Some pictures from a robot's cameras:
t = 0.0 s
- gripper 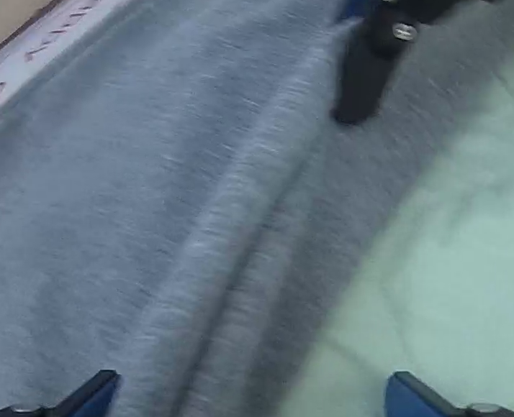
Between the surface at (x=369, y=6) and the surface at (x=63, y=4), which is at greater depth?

The surface at (x=63, y=4).

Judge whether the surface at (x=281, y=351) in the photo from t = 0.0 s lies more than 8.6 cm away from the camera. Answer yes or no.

Yes.

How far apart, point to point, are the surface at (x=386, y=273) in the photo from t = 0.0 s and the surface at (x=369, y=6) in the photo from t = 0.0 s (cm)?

9.5 cm.

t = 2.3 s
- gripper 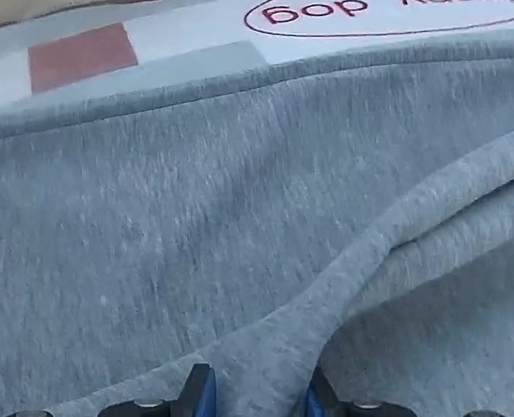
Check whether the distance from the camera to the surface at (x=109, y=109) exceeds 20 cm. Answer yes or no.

Yes.

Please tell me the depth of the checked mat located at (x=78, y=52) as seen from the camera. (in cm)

32.7 cm.

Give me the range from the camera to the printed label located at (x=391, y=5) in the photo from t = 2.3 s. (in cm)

37.1 cm.

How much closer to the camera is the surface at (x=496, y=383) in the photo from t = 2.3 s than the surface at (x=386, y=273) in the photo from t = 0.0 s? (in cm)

2.8 cm.

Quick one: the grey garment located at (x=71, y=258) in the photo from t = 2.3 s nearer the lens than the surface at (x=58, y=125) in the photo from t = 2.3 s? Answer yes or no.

Yes.

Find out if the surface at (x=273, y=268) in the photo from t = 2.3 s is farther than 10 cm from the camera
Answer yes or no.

Yes.

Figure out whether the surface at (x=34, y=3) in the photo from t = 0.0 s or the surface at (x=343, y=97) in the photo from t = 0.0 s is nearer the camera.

The surface at (x=343, y=97) in the photo from t = 0.0 s.

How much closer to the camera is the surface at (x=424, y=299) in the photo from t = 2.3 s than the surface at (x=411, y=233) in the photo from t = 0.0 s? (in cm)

2.6 cm.

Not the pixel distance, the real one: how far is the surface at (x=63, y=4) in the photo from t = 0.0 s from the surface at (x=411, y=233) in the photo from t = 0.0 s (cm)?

46.3 cm.

